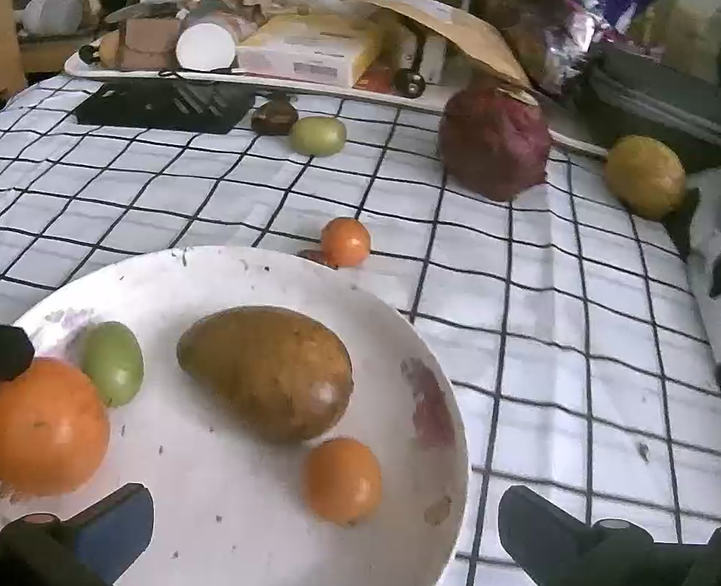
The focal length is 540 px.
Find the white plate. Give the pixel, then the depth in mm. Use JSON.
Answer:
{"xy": [224, 553], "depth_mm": 177}

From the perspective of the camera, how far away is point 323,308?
0.244m

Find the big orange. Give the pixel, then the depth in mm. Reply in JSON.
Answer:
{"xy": [39, 427], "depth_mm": 157}

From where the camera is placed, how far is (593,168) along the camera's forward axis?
409 mm

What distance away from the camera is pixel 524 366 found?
0.844 feet

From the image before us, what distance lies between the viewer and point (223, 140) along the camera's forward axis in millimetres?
395

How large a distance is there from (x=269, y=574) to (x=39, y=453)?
3.53 inches

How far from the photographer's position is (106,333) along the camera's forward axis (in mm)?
216

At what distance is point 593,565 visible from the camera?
0.072 meters

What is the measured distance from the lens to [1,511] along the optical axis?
168 millimetres

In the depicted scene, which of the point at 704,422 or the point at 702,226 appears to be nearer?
the point at 704,422

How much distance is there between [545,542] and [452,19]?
44.5 centimetres

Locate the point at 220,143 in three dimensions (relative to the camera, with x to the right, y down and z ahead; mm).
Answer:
(-101, -112, 390)

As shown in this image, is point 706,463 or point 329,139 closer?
point 706,463

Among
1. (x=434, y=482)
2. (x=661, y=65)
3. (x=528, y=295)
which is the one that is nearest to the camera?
(x=434, y=482)

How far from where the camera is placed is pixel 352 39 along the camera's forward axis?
1.539ft

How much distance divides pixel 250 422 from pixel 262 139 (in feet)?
0.842

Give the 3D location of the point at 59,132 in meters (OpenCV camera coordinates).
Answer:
(-0.248, -0.142, 0.404)

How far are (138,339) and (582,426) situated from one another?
0.681ft
